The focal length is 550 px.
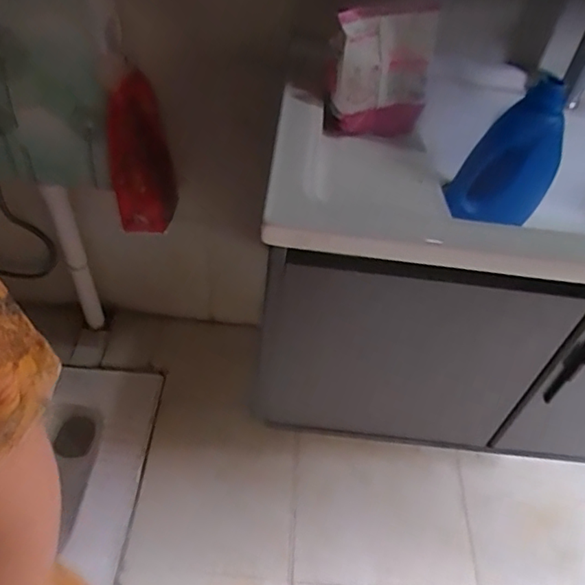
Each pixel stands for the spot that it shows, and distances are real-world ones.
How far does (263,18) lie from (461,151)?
52.2 cm

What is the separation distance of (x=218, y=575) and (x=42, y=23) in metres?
1.112

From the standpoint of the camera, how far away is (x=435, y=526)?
1235mm

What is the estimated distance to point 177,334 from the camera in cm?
152.8

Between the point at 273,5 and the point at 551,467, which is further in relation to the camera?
the point at 551,467

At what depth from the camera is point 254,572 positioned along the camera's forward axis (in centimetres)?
117.8

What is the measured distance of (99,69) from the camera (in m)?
0.962

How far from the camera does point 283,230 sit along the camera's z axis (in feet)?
2.258

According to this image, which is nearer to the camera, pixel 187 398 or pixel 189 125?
pixel 189 125

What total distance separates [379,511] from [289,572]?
0.240 metres

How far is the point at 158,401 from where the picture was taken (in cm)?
144.9

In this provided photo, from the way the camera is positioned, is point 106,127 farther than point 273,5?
Yes

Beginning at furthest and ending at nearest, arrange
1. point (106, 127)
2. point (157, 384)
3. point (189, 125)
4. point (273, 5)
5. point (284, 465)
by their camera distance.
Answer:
point (157, 384), point (284, 465), point (189, 125), point (106, 127), point (273, 5)

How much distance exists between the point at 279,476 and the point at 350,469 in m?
0.169

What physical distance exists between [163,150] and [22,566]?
3.216ft

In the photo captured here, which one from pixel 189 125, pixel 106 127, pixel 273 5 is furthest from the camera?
pixel 189 125

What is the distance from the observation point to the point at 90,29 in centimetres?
91.8

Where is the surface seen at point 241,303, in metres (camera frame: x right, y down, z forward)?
(-0.126, 0.028, 1.363)

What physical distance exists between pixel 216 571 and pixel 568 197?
40.83 inches

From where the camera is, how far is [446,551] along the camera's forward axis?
47.44 inches

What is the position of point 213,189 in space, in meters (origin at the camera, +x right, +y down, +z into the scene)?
(-0.179, -0.234, 1.246)

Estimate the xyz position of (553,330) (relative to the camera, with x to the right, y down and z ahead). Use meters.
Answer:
(0.386, 0.056, 0.816)

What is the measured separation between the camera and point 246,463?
133.0 cm
